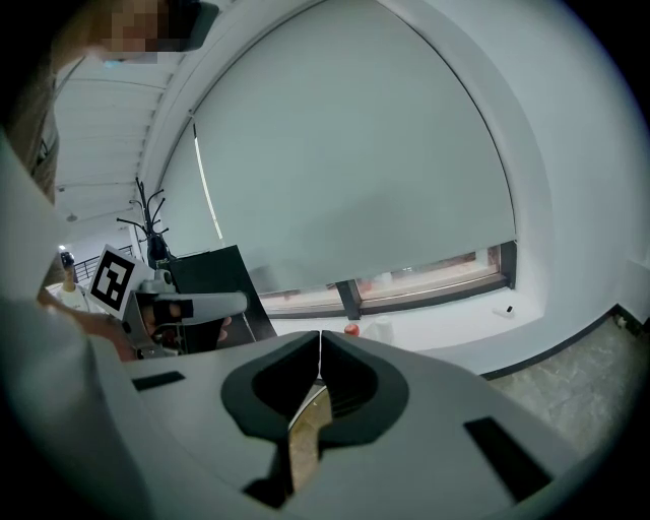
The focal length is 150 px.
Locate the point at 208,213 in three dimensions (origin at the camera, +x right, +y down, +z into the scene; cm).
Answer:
(-96.0, -37.4, 107.8)

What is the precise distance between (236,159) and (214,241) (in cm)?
68.0

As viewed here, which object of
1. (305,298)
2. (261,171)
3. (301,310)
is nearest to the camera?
(261,171)

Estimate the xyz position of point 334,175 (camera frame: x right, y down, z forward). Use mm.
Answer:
(45, -379, 649)

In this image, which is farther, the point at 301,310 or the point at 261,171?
the point at 301,310

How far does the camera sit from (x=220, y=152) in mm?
857

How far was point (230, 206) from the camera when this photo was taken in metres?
0.955

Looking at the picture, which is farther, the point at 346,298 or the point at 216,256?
the point at 346,298

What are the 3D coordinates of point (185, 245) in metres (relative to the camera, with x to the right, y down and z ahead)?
(-1.606, -0.158, 1.423)

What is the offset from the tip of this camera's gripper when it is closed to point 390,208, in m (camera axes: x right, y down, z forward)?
(0.283, -0.265, 0.499)

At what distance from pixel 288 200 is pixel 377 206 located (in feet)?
1.464

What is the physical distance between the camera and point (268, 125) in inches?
26.68

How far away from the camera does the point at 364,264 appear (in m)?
0.722

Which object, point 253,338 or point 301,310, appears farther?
point 301,310

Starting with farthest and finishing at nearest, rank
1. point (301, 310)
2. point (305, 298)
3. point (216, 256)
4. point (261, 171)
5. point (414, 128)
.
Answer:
point (305, 298) → point (301, 310) → point (261, 171) → point (216, 256) → point (414, 128)

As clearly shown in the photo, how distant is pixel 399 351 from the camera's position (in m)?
0.072

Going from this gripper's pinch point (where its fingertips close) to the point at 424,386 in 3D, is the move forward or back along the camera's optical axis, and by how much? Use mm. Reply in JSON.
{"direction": "back", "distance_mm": 62}

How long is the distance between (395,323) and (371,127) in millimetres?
942

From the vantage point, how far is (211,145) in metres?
0.873

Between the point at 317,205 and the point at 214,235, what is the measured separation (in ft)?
3.143

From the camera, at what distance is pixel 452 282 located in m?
0.771

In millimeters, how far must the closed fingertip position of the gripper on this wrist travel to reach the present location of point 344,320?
907

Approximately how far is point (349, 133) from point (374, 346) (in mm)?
776

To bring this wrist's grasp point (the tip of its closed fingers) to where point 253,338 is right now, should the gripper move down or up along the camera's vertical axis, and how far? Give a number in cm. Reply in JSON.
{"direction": "down", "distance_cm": 34.7}

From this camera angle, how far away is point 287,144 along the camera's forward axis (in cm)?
67.9

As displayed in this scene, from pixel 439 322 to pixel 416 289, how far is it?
27.7cm

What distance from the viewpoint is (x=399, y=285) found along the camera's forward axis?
97.4 centimetres
